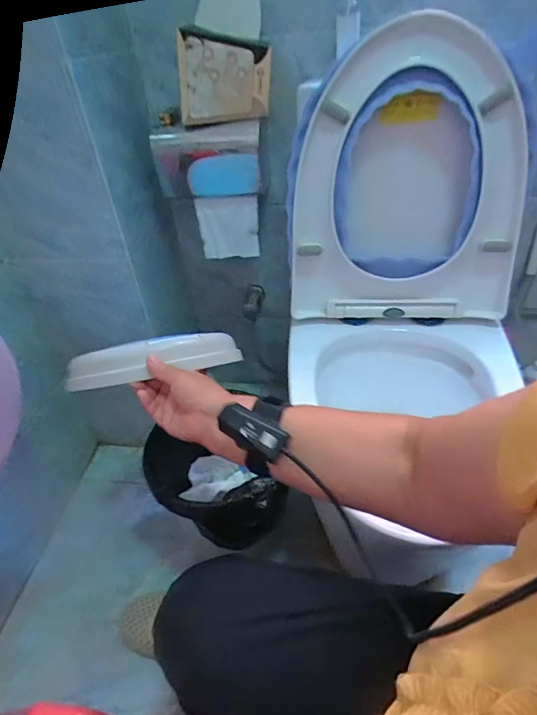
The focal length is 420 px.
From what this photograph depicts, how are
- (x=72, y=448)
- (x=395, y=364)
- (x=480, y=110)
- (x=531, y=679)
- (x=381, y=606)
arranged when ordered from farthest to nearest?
(x=72, y=448) → (x=395, y=364) → (x=480, y=110) → (x=381, y=606) → (x=531, y=679)

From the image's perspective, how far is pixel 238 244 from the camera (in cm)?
91.2

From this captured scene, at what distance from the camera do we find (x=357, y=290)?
786 millimetres

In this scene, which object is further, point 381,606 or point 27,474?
point 27,474

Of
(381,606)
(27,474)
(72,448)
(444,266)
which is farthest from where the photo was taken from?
(72,448)

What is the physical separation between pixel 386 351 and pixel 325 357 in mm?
118

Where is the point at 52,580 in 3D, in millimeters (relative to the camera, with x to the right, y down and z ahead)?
(-459, 474, 889)

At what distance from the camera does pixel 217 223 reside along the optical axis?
89.5 cm

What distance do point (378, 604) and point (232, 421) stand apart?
8.13 inches

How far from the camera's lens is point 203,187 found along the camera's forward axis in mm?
1007

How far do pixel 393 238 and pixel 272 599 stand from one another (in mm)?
782

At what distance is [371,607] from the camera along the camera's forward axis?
14.33 inches

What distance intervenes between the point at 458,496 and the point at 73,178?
2.356ft

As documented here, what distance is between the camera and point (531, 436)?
0.21 meters

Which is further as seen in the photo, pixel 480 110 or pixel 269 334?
pixel 269 334

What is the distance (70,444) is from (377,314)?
0.81m

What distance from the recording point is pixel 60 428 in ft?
3.37

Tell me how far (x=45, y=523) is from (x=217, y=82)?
96.2 centimetres

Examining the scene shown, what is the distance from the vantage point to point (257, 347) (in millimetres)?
1189

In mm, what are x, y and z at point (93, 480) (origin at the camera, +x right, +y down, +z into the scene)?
(-442, 313, 1062)

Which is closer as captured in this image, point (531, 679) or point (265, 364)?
point (531, 679)

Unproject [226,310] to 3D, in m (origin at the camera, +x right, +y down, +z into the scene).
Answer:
(-0.115, -0.128, 1.146)

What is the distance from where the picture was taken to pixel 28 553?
0.86 meters
